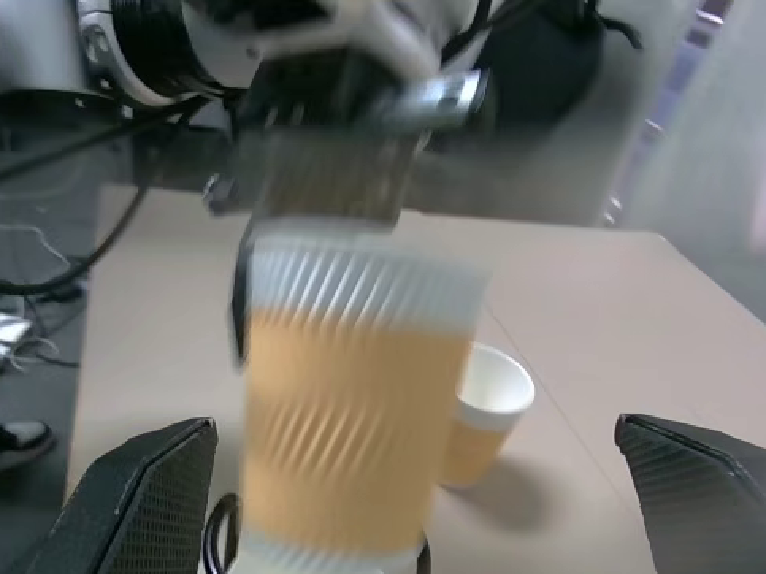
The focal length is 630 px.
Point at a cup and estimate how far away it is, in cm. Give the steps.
Pixel: (498, 387)
Endpoints: (467, 485), (508, 355)
Size in pixels = sqrt((508 - 467)**2 + (485 - 355)**2) = 136 px
Actual size ~ 9.8 cm
Distance = focal length * actual size / size in pixels = 630 * 9.8 / 136 = 45.4 cm
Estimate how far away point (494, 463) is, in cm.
48.1
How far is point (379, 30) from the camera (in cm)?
18.0
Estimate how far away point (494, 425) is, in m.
0.41
